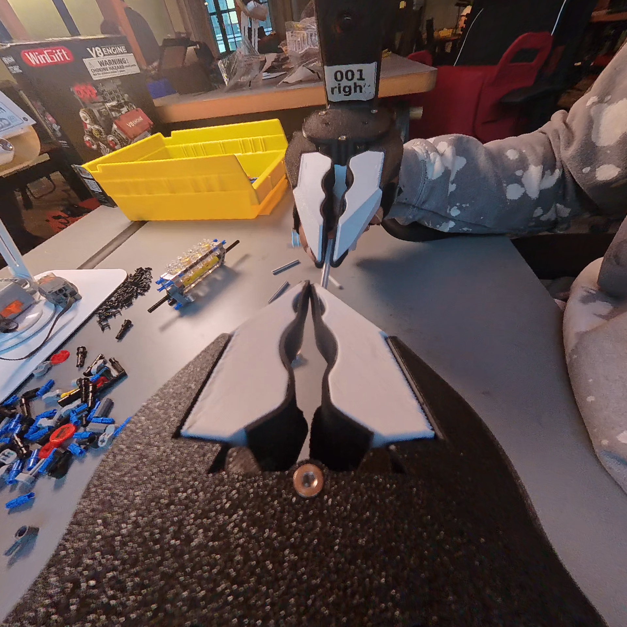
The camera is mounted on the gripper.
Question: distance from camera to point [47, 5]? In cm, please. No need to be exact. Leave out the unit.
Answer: 139

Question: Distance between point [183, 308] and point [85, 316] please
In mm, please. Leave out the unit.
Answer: 118

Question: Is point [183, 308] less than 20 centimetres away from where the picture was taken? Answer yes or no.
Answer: No.

